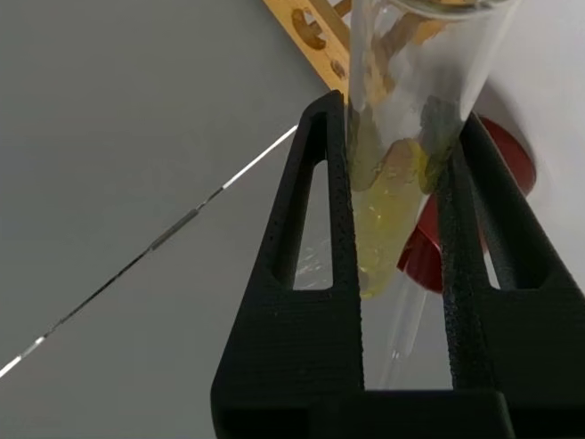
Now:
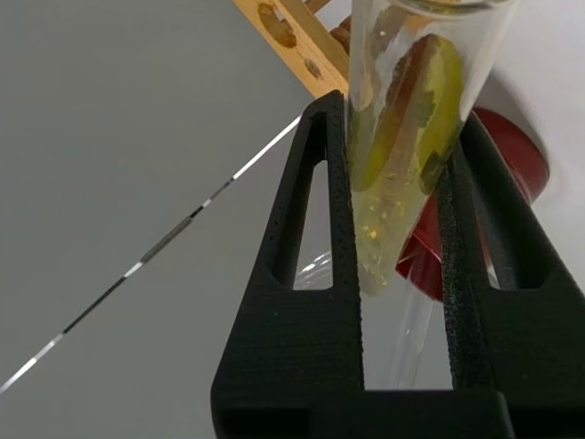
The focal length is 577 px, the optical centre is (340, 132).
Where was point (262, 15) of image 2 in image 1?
[294, 20]
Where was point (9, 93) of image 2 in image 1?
[33, 84]
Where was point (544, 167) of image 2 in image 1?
[532, 173]
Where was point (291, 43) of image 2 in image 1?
[319, 45]
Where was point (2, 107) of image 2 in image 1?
[25, 96]
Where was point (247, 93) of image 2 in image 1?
[255, 96]
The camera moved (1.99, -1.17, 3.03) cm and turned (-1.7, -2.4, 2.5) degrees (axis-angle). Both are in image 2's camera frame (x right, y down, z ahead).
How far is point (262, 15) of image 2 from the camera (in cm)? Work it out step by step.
Match in image 1: (294, 20)
Lens distortion: small
Without the rotation = (294, 20) rotated by (1.7, 2.4, -2.5) degrees = (313, 4)
Disparity in x = 313 - 262 = 51 px
Pixels from centre = 313 - 340 = -27 px
Depth = (focal length * move right - pixels from centre * move ahead) / disparity = (577 * 1.99 - (-27) * 3.03) / 51 = (1148.23 - (-81.81)) / 51 = 1230.04 / 51 = 24.1 cm
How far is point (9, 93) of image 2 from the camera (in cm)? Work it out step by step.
Match in image 1: (33, 84)
Lens distortion: small
Without the rotation = (33, 84) rotated by (1.7, 2.4, -2.5) degrees = (61, 81)
Disparity in x = 61 - 9 = 52 px
Pixels from centre = 61 - 340 = -279 px
Depth = (focal length * move right - pixels from centre * move ahead) / disparity = (577 * 1.99 - (-279) * 3.03) / 52 = (1148.23 - (-845.37)) / 52 = 1993.6 / 52 = 38.3 cm
